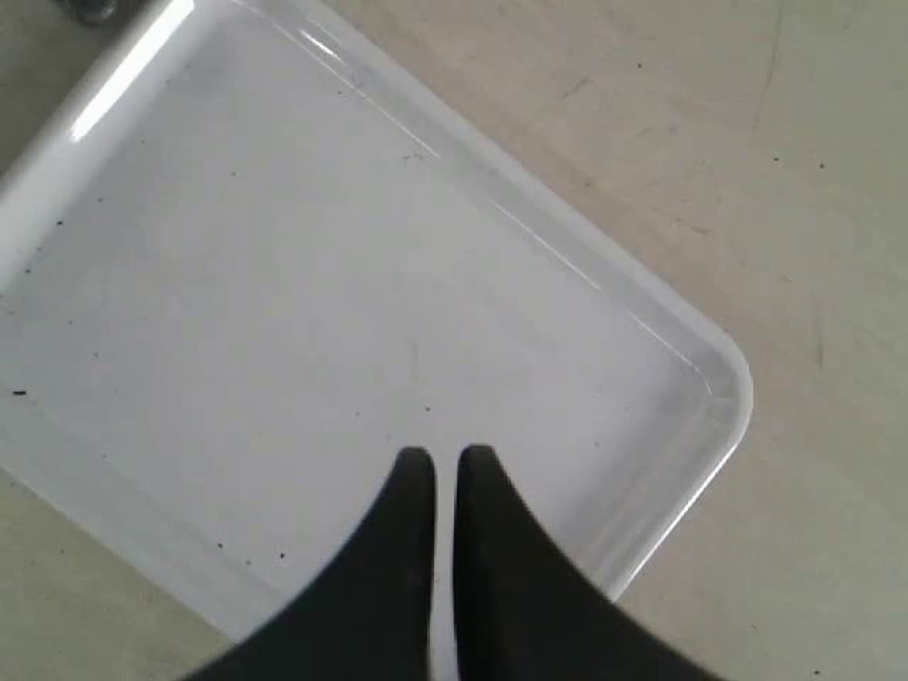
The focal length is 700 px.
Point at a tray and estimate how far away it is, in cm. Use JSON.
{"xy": [278, 275], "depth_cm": 25.6}
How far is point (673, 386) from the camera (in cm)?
26.2
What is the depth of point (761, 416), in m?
0.26
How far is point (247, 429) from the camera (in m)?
0.26
